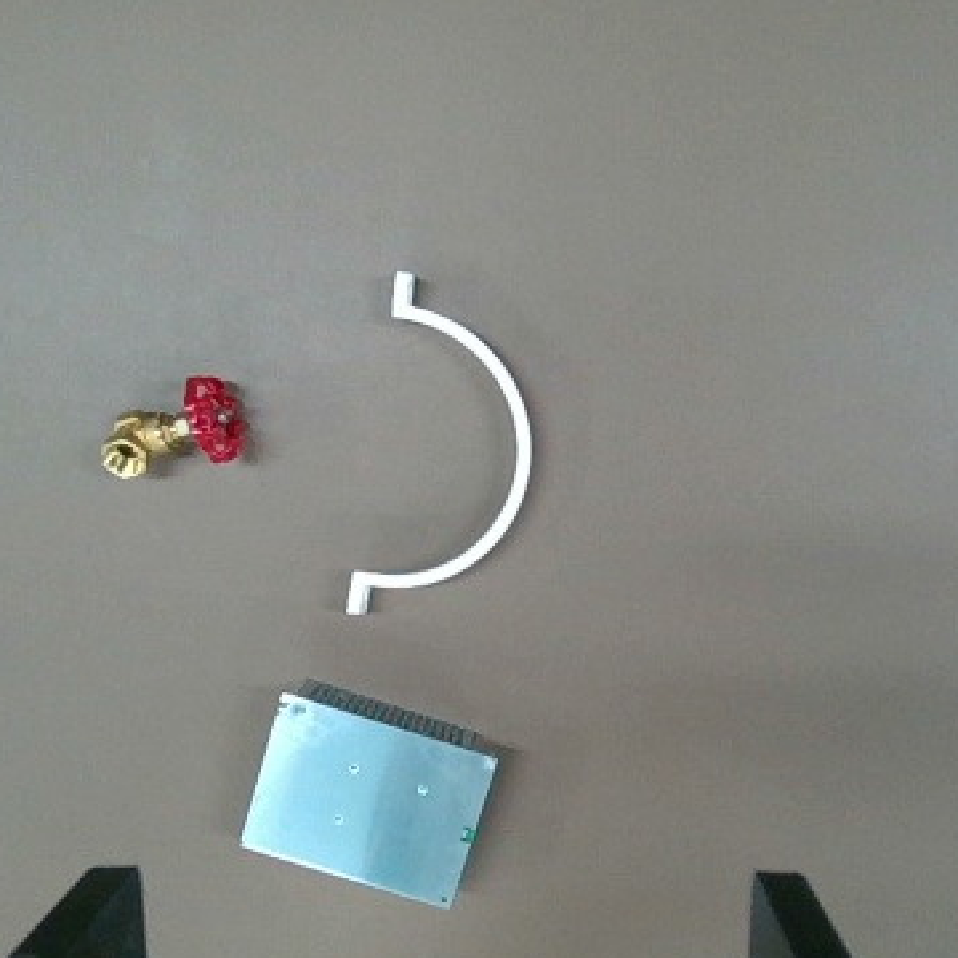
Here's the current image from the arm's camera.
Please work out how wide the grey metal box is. 13.2 cm
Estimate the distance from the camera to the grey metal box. 59.8 cm
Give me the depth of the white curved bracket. 58.7 cm
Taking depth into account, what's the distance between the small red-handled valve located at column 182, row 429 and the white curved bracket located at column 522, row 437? 19.3 cm
